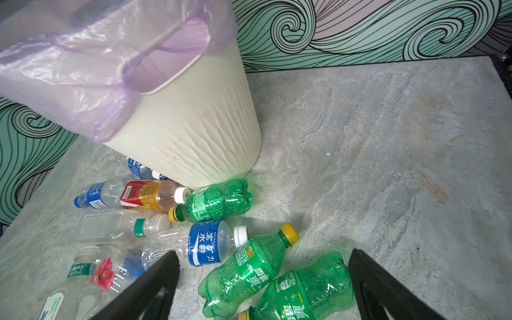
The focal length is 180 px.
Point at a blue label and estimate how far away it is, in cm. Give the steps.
Position in the image: (203, 251)
Edges: (188, 243), (217, 243)
Span in the image = 217 - 188 = 29 px
Actual span ≈ 4.5 cm
Distance = focal length * actual span / span in the image = 180 * 4.5 / 29 = 27.9 cm
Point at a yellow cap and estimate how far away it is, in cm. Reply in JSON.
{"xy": [287, 229], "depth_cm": 27.5}
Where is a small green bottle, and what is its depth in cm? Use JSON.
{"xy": [312, 292], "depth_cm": 22.3}
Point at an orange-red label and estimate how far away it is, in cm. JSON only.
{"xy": [139, 197], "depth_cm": 35.4}
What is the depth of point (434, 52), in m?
0.430
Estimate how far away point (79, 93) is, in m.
0.139
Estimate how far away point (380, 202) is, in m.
0.303
